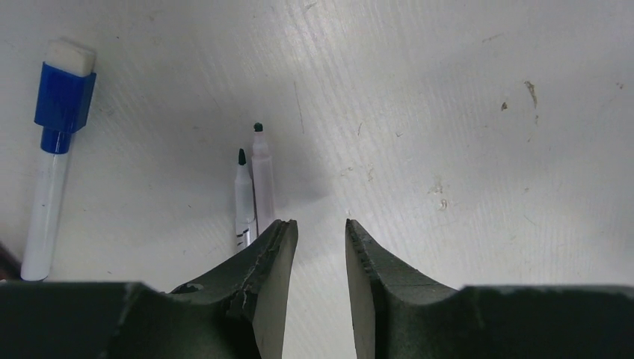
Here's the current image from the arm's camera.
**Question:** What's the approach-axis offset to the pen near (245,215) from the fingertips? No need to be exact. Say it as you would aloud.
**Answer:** One centimetre.

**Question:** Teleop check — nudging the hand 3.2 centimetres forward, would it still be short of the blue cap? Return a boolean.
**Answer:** False

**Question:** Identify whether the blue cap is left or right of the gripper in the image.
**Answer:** Left.

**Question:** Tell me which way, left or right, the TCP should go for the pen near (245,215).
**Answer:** Left.

